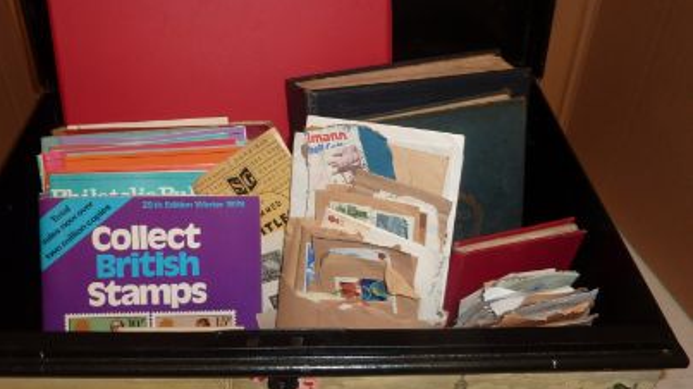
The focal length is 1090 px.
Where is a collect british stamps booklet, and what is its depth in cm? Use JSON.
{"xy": [150, 262], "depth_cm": 77.2}
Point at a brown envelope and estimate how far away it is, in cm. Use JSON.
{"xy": [372, 203], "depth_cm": 74.4}
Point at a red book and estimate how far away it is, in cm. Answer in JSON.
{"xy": [212, 37], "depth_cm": 83.0}
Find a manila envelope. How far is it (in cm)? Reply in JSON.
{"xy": [325, 305], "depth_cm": 74.7}
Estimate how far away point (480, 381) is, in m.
0.667
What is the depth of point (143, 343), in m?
0.670
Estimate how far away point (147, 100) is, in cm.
84.4
